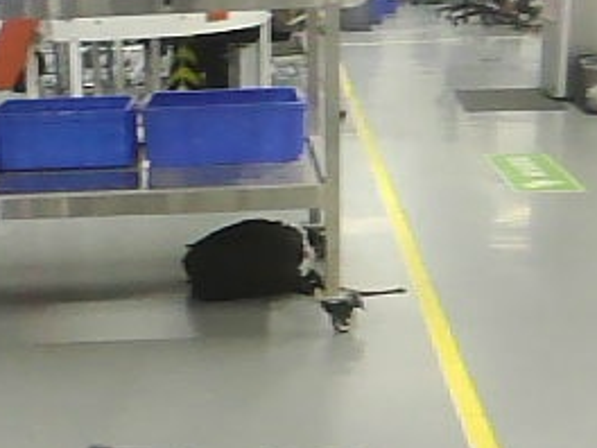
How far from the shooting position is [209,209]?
8.621 feet

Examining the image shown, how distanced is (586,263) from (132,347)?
134.1 cm

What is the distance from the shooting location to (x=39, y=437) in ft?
7.12

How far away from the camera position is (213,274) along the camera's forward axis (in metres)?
2.94

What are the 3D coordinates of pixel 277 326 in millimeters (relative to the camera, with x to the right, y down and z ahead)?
(-51, 253, 2760)

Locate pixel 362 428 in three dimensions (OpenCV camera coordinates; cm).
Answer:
(12.8, 40.5, 222.1)

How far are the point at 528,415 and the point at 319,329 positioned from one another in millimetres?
620

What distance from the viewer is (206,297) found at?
2957 millimetres

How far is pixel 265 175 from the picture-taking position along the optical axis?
280.4 cm

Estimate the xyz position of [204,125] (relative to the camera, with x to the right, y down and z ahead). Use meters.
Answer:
(-0.244, -0.258, 2.939)

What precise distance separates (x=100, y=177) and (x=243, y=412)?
83.1 cm

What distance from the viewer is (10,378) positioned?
2449mm

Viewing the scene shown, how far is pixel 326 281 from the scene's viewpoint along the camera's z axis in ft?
8.80

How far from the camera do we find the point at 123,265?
3.25 meters

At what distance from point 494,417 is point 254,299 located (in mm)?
864

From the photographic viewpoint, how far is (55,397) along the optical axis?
235.3 cm
